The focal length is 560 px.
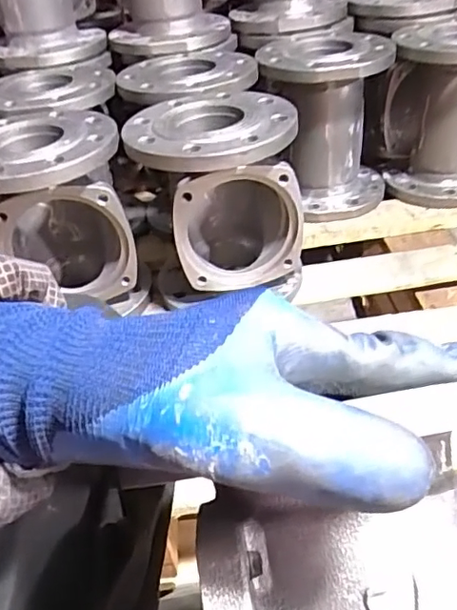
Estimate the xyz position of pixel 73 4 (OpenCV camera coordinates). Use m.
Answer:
(-0.237, -0.460, 0.928)

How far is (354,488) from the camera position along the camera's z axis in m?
0.148

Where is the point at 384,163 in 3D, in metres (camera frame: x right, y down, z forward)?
(0.266, -0.238, 0.968)

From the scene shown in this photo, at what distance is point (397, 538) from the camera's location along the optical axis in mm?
197

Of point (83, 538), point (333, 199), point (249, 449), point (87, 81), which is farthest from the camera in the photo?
point (333, 199)

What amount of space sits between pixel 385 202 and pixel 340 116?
0.150m

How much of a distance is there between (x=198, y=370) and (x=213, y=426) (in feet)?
0.063

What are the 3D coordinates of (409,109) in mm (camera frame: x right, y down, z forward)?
(276, -294, 869)

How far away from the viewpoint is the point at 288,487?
0.152 meters

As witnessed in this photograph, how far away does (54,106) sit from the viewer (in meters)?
0.738

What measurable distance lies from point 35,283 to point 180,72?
2.164ft

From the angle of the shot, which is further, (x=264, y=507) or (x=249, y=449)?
(x=264, y=507)

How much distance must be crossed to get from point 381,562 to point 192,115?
0.577 metres

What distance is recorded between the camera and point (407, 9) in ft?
2.779

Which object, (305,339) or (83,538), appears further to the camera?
(83,538)

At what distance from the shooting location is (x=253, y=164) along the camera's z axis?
60.4 centimetres

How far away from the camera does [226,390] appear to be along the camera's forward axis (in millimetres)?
162

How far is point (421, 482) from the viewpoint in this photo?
0.152 m

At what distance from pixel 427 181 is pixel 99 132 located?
1.661 ft

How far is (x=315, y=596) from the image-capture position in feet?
0.651

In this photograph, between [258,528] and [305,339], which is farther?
[258,528]

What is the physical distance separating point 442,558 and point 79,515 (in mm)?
163

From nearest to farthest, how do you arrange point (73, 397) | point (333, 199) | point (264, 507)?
1. point (73, 397)
2. point (264, 507)
3. point (333, 199)
